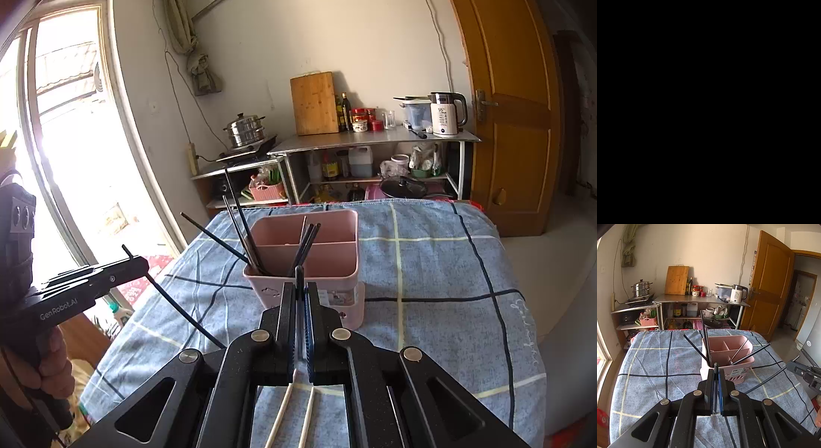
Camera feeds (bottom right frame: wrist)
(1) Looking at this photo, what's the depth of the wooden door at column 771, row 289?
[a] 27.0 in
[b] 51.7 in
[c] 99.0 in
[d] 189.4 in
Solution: b
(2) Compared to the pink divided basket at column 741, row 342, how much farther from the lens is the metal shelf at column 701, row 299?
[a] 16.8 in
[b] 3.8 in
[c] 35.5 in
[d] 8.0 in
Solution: c
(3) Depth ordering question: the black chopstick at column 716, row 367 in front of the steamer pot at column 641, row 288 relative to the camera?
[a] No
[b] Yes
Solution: b
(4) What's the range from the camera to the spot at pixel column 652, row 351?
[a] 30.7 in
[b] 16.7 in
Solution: b
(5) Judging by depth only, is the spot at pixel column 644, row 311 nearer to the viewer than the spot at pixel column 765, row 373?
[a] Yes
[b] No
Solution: b
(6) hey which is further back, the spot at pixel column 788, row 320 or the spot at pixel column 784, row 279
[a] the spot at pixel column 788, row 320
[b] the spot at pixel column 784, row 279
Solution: a
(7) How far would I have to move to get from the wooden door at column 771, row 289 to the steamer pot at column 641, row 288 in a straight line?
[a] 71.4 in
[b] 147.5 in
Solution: a
